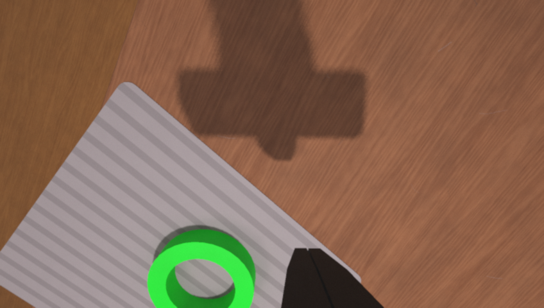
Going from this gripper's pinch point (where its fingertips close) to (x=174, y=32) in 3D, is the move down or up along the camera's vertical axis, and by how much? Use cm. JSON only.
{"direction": "up", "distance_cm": 17.3}

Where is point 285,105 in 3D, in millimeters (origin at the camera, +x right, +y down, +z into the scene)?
(14, -47, 231)

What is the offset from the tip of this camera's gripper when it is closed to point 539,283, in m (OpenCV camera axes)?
(0.290, 0.088, 0.135)

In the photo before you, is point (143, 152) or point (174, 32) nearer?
point (174, 32)

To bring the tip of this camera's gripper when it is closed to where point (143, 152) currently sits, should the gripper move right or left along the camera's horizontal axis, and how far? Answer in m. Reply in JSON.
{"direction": "left", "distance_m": 0.154}

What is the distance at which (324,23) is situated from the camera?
8.36 inches

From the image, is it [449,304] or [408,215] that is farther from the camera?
[449,304]

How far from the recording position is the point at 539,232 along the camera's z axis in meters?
0.26

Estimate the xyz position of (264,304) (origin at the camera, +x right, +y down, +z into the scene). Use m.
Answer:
(-0.010, 0.184, 0.288)

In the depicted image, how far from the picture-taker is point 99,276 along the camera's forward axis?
0.28 m

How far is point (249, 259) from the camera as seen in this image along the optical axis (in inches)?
10.38

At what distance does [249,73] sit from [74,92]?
3.819 feet

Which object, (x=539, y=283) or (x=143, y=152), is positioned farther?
(x=539, y=283)

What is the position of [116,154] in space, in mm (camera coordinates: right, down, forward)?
(-162, 0, 245)

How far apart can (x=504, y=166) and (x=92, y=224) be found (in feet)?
1.46

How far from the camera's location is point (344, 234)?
0.26 m

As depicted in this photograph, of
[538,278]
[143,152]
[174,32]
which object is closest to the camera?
[174,32]

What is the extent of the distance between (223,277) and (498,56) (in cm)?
36.2

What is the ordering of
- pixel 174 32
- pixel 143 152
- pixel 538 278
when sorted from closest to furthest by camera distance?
pixel 174 32 → pixel 143 152 → pixel 538 278

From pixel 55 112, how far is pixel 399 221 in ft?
4.51

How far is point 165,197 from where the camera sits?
256mm

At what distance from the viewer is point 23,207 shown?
116.1 cm

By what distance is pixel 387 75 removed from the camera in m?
0.22

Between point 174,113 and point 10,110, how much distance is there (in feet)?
4.42

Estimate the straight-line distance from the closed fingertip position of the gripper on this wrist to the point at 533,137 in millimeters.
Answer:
268

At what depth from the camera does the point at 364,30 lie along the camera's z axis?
0.699 ft

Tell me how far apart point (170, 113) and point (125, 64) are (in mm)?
59
